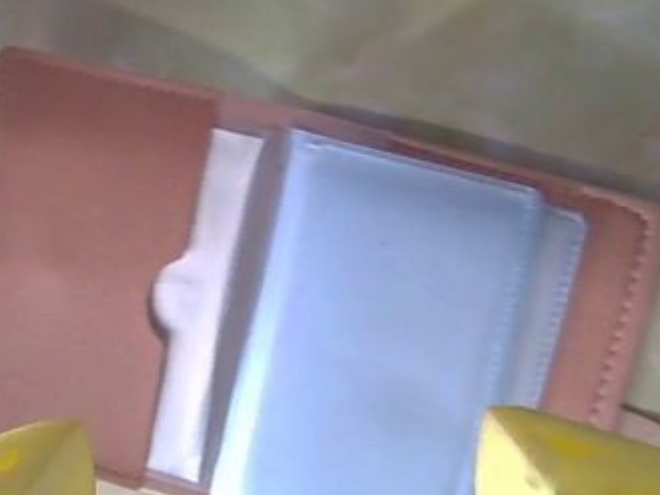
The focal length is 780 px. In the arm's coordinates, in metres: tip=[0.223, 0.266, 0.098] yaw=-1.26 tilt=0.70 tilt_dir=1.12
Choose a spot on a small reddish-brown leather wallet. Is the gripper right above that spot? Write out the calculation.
Small reddish-brown leather wallet: at (95, 151)
Going straight down, the gripper lands at: (489, 322)
Error right in the picture ≈ -0.110 m
Error up in the picture ≈ 0.040 m
Picture right, in the arm's axes = (cos(yaw), sin(yaw)) = (cos(-1.26), sin(-1.26)) = (0.306, -0.952)
Picture up, in the arm's axes = (-sin(yaw), cos(yaw)) = (0.952, 0.306)
Move = error right × picture right + error up × picture up = -0.110 × (0.306, -0.952) + 0.040 × (0.952, 0.306) = (0.004, 0.117) m
Target = tip + move = (0.223, 0.266) + (0.004, 0.117) = (0.227, 0.383) m
Distance to move = √(0.004² + 0.117²) = 0.117 m
Lined up (within 0.02 m)? 0.117 ≥ 0.02, so no
